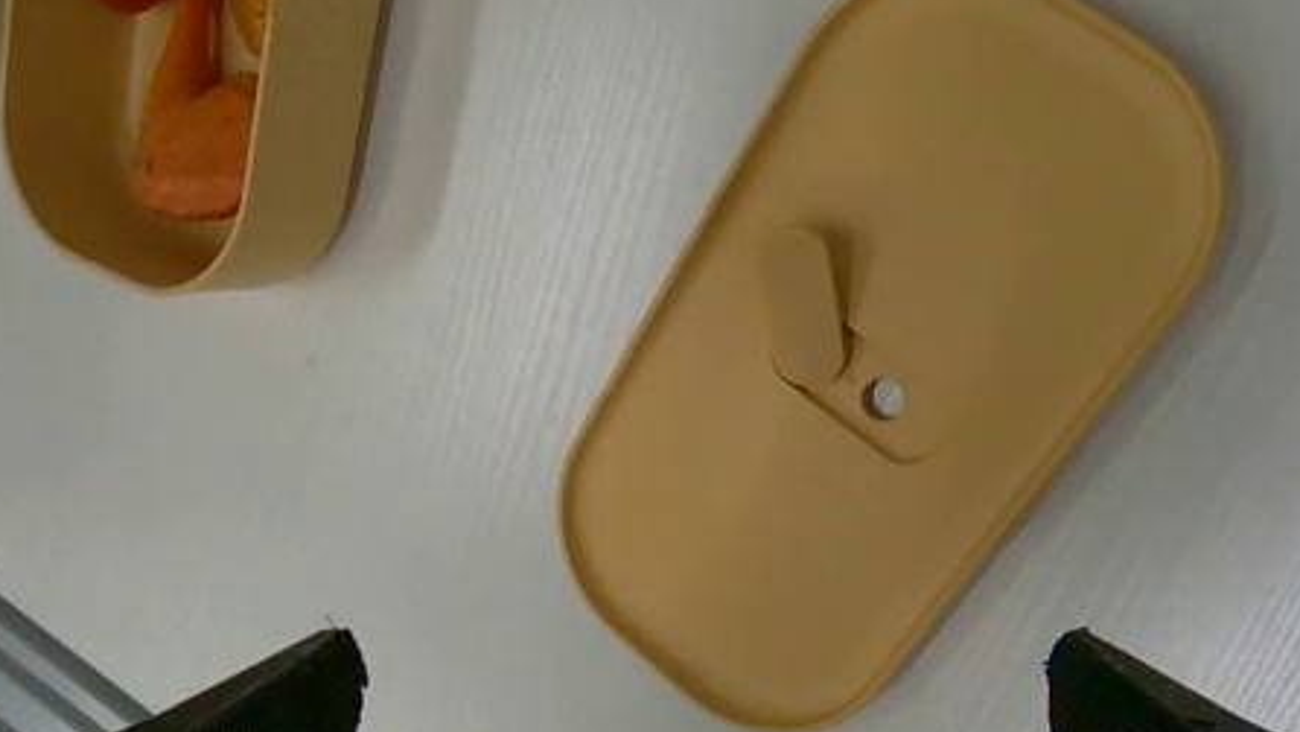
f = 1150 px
longest dimension the lid
In centimeters, please. A rough figure will do.
=> 19cm
What's the lid's width in centimeters? A rough figure will do.
=> 10cm
Give me the depth of the lid. In centimeters, please. A rough figure will do.
=> 26cm
